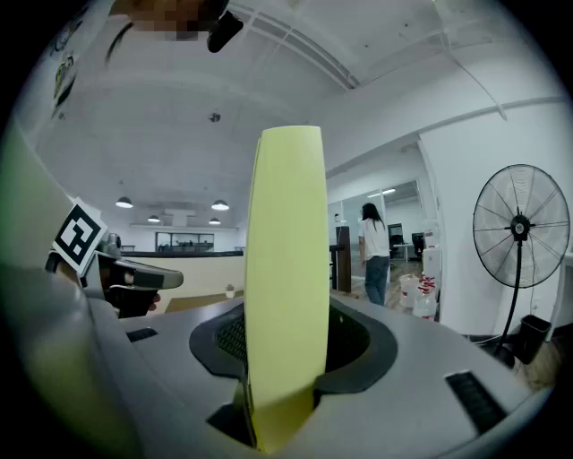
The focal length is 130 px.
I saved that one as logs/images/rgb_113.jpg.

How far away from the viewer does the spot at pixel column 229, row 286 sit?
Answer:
Approximately 0.78 m.
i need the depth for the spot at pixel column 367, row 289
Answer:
Roughly 1.61 m.
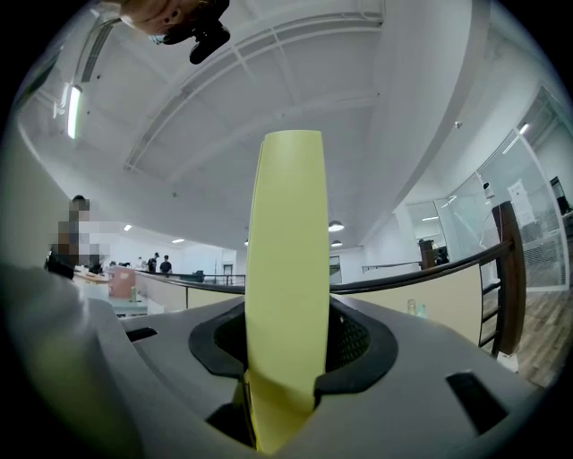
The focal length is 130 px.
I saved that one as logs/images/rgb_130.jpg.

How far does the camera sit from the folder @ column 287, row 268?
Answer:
The folder @ column 287, row 268 sits about 0.07 m away.
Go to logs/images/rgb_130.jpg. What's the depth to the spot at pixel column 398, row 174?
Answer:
Its depth is about 1.80 m.
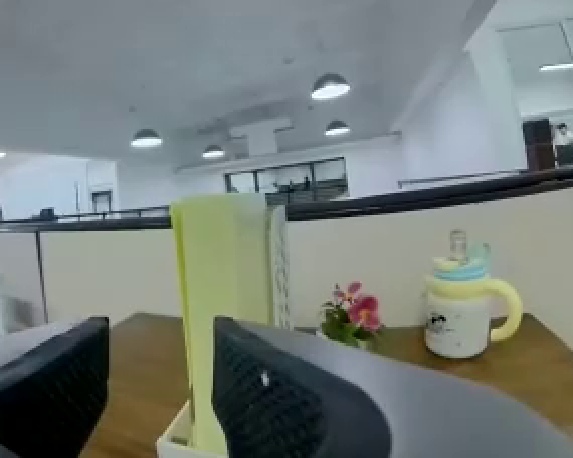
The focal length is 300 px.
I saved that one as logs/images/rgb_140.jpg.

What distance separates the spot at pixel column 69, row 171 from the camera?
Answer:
About 5.03 m.
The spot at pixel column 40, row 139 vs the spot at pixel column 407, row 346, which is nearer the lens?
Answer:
That would be the spot at pixel column 407, row 346.
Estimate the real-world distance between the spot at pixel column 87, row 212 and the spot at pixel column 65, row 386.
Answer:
The distance is about 6.46 m.
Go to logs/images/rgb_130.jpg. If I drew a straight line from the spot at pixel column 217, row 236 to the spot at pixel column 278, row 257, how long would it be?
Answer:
I get 5.96 m.
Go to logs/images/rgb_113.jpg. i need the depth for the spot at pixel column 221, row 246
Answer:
Estimated at 5.60 m.
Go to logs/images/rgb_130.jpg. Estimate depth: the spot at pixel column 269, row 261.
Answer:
It's 0.08 m away.
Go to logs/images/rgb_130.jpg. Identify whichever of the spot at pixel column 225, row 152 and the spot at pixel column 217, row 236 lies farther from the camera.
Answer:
The more distant is the spot at pixel column 217, row 236.
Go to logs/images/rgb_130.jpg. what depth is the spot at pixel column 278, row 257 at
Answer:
Its depth is about 0.07 m.
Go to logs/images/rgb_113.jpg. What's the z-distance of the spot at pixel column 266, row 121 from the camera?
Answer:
The depth is 2.38 m.
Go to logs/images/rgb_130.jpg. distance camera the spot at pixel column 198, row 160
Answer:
2.55 m.
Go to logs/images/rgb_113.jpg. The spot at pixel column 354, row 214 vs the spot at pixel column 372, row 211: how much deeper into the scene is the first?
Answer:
2.07 m farther.
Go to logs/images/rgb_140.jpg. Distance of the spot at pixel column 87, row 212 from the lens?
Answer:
Around 5.22 m.
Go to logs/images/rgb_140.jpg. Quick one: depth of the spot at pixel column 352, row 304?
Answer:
It's about 0.55 m away.
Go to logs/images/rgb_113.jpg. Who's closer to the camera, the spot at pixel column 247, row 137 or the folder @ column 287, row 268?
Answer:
The folder @ column 287, row 268 is closer to the camera.
